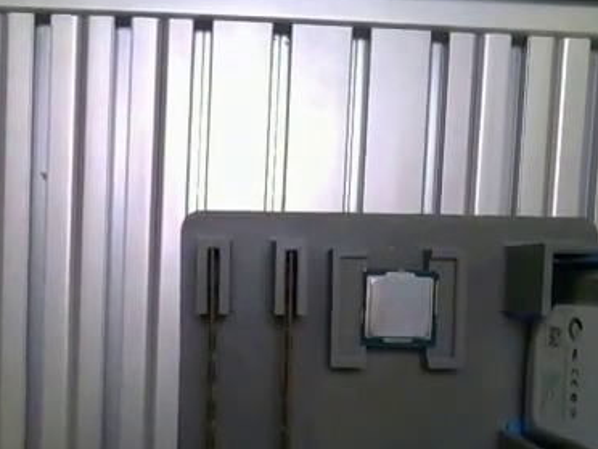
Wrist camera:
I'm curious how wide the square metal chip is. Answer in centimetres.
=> Approximately 3.3 centimeters.
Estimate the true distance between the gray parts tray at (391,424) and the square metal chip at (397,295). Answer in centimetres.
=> Approximately 6.5 centimeters.
